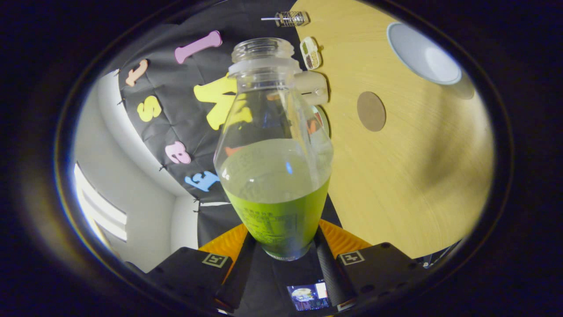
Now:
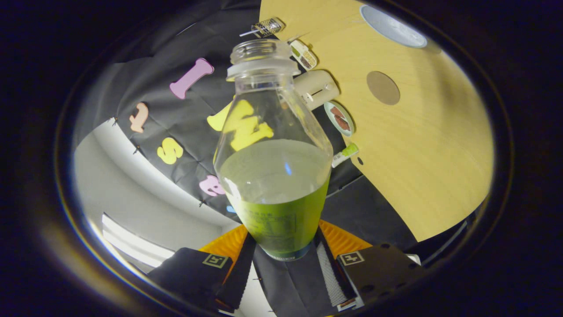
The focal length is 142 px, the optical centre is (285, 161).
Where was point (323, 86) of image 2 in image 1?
[314, 89]
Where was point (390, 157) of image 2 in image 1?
[350, 176]
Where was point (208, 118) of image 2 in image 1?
[196, 86]
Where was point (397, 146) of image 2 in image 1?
[360, 170]
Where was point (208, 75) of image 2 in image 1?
[213, 48]
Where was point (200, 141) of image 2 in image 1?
[180, 106]
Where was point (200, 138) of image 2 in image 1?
[181, 103]
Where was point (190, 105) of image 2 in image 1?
[184, 70]
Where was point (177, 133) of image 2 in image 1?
[162, 94]
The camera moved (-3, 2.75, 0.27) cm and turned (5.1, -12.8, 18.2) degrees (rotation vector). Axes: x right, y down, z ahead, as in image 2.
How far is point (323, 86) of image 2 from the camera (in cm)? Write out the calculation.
Match in image 1: (314, 89)
Lens distortion: too large to triangulate
Estimated depth ≈ 38.7 cm
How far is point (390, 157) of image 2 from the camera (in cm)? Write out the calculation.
Match in image 1: (350, 176)
Lens distortion: too large to triangulate
Estimated depth ≈ 42.6 cm
